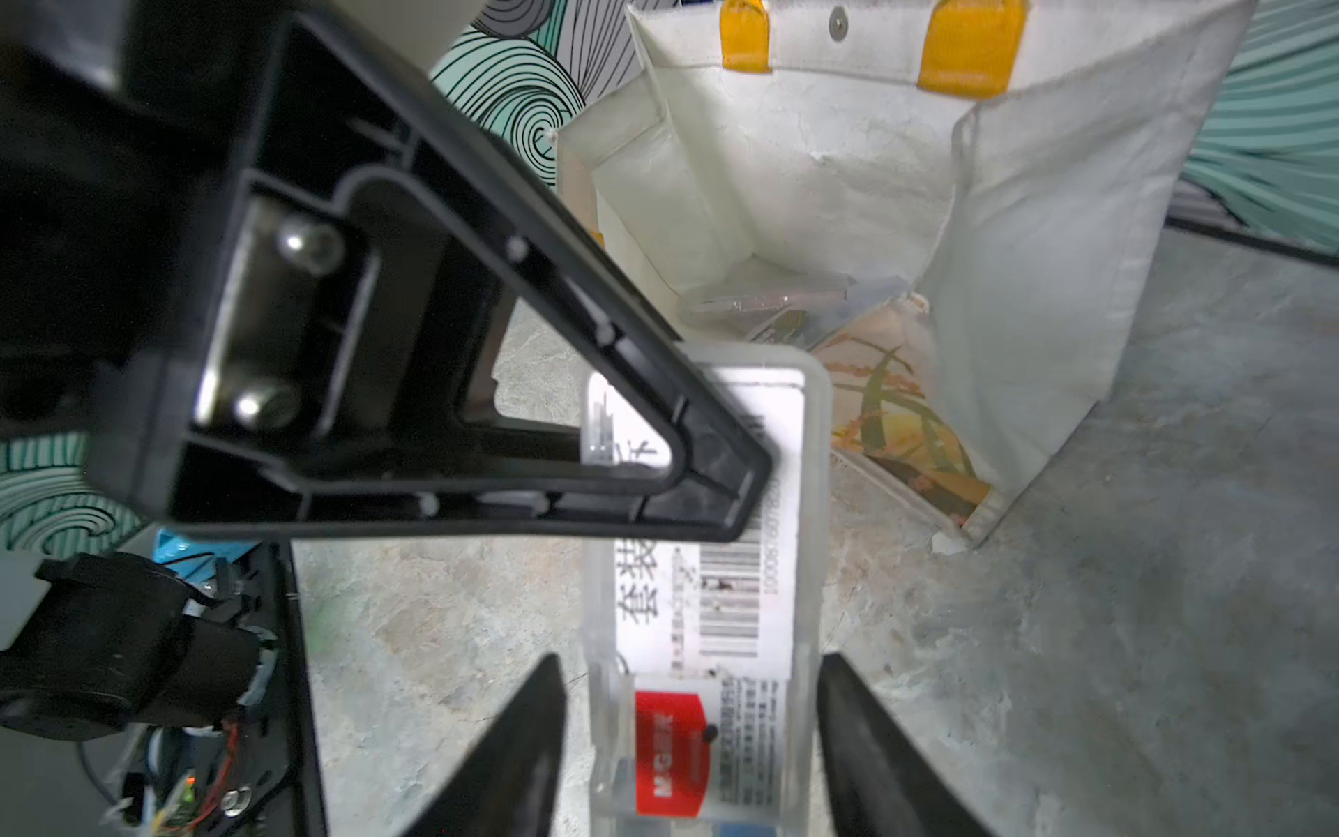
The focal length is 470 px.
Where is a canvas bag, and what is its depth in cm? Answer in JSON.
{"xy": [987, 196], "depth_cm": 17.6}
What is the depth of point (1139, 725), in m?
0.23
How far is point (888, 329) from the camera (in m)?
0.17
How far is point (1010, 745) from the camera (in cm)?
23.3
